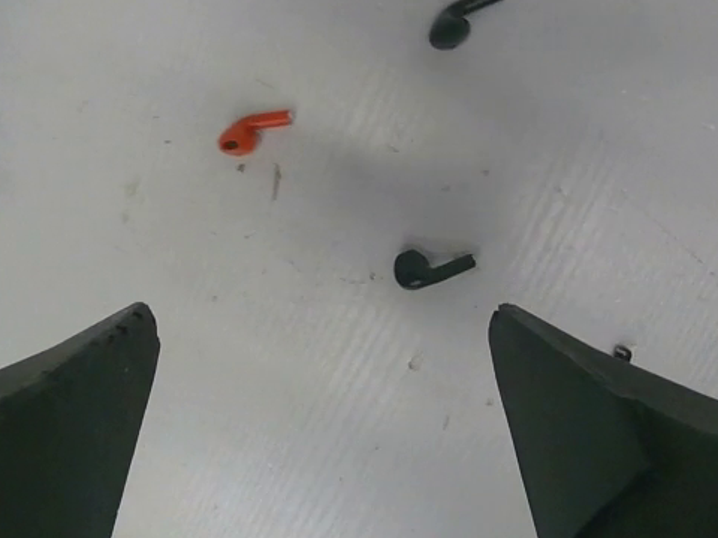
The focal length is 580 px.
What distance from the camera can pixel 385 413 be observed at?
26.3cm

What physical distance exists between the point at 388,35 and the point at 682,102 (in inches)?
4.42

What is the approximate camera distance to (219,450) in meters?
0.281

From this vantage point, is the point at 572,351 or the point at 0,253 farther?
the point at 0,253

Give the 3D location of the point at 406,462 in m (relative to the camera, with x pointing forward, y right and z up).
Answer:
(0.267, 0.021, -0.087)

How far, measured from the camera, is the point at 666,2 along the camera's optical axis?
0.687 feet

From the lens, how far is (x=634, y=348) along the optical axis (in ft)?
0.790

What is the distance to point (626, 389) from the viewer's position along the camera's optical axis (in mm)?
92

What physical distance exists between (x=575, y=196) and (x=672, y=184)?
35 mm

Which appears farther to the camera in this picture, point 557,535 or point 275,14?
point 275,14

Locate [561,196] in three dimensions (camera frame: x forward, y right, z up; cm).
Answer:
(23.1, 7.9, 2.9)

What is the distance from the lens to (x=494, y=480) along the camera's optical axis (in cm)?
26.3

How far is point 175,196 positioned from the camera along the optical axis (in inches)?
9.96

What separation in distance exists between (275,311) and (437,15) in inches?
5.50

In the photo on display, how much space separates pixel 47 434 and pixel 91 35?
209mm

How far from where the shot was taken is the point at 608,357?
10.8 cm

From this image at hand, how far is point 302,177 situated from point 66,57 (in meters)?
0.118

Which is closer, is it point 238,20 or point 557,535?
point 557,535

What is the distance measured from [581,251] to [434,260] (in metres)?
0.058

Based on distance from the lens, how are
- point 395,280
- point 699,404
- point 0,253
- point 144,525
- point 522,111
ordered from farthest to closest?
point 144,525
point 0,253
point 395,280
point 522,111
point 699,404

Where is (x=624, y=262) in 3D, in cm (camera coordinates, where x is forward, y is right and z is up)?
(23.3, 10.4, 0.3)

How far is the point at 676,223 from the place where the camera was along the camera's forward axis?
0.745ft

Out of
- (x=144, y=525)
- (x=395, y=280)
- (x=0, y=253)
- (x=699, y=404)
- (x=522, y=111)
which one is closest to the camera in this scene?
(x=699, y=404)
